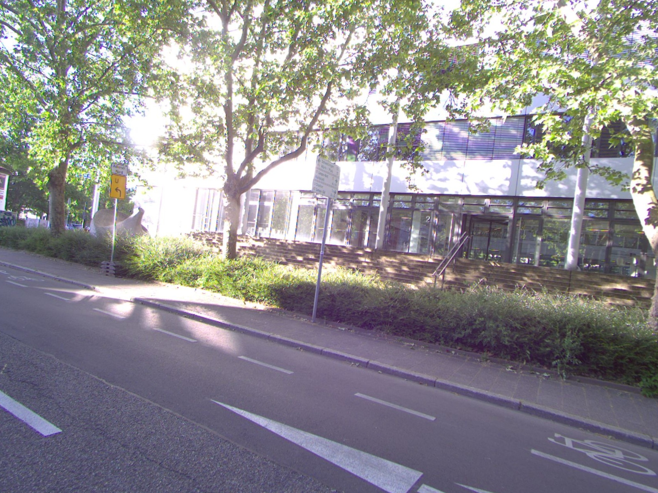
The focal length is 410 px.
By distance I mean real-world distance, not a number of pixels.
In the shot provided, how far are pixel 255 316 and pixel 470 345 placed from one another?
4.58 metres

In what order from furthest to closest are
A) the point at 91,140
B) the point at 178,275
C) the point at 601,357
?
1. the point at 91,140
2. the point at 178,275
3. the point at 601,357

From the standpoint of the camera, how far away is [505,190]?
19702mm

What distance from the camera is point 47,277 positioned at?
38.3 ft

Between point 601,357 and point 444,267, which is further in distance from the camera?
point 444,267

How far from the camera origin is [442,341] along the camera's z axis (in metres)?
8.11

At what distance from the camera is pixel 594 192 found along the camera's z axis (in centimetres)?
1799

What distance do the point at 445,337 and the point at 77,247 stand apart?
528 inches

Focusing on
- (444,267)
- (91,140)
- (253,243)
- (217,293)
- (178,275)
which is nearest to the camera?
(217,293)

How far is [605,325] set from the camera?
6.88 metres

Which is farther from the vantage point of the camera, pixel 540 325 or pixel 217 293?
pixel 217 293

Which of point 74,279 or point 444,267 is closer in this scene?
point 74,279

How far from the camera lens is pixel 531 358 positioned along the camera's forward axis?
23.9ft

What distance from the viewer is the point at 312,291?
9984 mm

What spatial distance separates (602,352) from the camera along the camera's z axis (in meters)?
6.81

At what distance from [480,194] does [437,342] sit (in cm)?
1384

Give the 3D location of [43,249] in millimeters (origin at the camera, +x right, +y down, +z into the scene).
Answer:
(-11484, 118, 15947)

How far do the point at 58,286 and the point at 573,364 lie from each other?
1185 centimetres

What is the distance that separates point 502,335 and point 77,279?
11.3m

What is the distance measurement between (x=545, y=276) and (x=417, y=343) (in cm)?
858

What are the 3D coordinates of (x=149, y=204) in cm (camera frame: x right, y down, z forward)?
(-1483, -330, 3312)

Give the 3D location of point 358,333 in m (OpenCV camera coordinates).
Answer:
(0.64, 1.80, 8.73)

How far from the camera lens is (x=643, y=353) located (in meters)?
6.50
